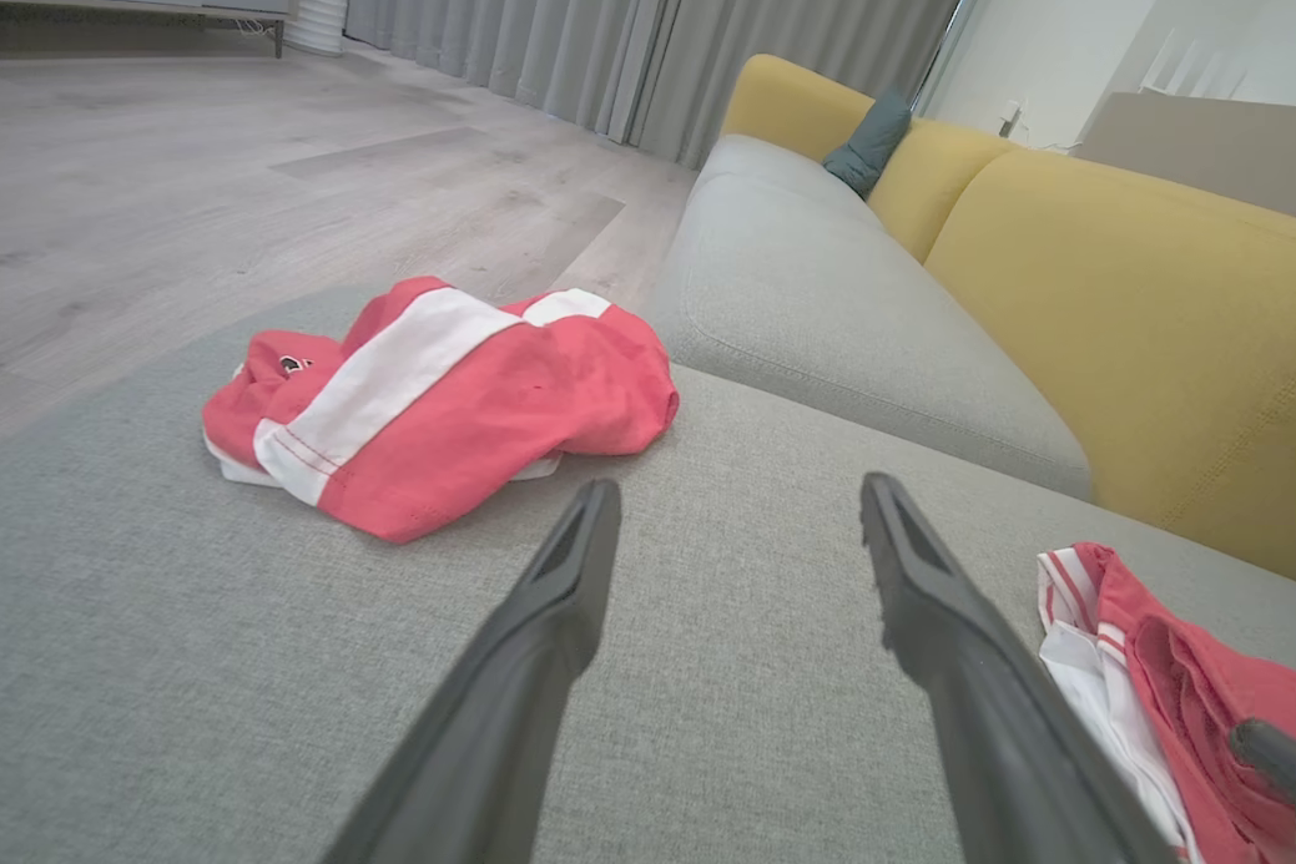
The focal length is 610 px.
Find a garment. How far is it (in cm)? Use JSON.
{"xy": [389, 423], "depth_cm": 24.6}
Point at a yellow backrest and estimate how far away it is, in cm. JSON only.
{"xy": [1276, 373], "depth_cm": 60.9}
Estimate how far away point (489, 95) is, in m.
3.16
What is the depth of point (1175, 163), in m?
1.30
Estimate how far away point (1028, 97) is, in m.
2.06
